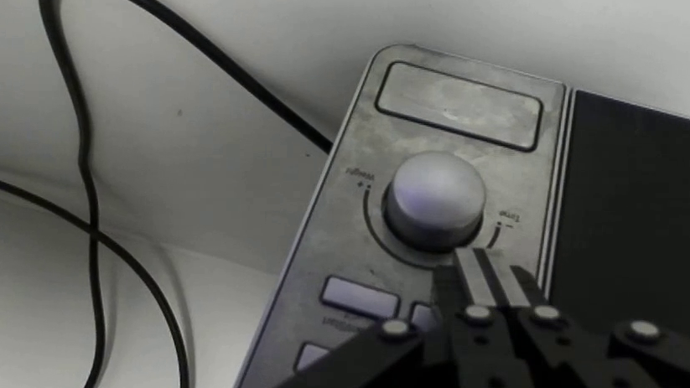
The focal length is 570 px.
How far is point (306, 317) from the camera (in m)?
0.168
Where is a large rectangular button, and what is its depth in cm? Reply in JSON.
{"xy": [350, 296], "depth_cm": 17.0}
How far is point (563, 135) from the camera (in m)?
0.212
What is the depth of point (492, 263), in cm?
16.0
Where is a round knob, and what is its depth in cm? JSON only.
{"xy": [435, 198], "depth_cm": 17.9}
